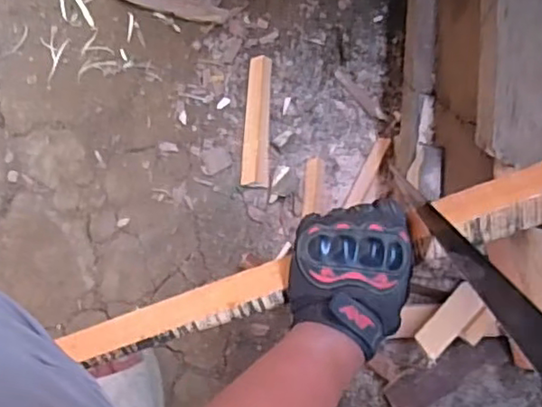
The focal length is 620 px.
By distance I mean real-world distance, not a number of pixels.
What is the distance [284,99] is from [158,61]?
0.597 feet

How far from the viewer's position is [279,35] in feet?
2.836

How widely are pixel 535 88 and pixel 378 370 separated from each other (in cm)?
36.3

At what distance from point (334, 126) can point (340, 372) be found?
1.491 feet

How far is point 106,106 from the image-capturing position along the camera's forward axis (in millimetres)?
835

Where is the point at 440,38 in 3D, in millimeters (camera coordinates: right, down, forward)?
(204, -199, 771)

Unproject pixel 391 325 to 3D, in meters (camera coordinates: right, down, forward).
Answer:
(0.099, 0.101, 0.518)

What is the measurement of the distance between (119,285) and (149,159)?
17.0 cm

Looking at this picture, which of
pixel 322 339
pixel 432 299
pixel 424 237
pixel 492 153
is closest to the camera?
pixel 322 339

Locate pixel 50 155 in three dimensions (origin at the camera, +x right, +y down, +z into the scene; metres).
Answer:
(-0.295, -0.064, 0.813)

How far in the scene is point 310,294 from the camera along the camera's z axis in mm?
512

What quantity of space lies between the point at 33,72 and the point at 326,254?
0.551 meters

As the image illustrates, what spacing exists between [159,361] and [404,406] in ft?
0.975

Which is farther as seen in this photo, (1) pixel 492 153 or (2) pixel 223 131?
(2) pixel 223 131

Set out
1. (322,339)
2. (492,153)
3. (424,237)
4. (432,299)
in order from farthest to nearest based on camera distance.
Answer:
(432,299), (492,153), (424,237), (322,339)

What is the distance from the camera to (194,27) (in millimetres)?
861

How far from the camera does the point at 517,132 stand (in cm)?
60.5

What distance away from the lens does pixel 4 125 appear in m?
0.825

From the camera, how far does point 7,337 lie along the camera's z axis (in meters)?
0.297

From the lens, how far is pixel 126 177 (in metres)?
0.809

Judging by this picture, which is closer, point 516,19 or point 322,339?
point 322,339

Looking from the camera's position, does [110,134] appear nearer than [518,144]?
No

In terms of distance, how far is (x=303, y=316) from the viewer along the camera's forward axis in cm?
51.7
